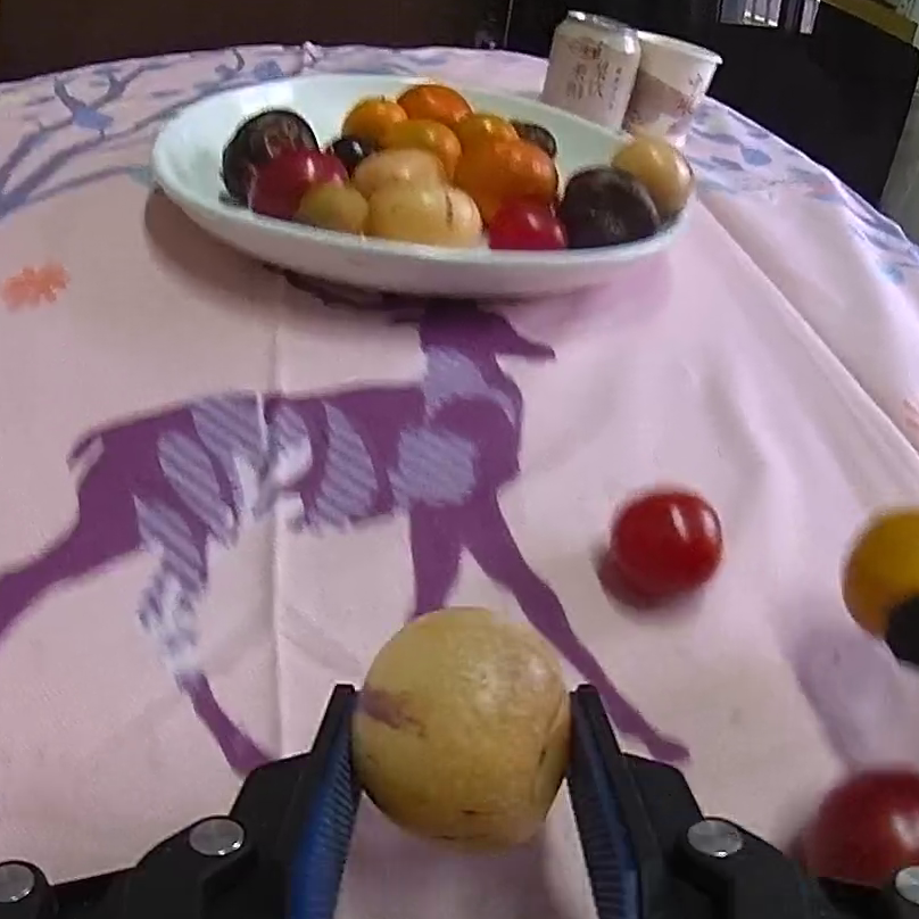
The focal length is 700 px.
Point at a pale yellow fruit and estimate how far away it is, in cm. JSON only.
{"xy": [463, 727], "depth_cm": 9.4}
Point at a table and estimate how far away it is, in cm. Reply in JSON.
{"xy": [702, 378], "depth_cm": 25.9}
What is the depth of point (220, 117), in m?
0.304
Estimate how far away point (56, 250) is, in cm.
25.2
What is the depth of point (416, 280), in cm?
23.0
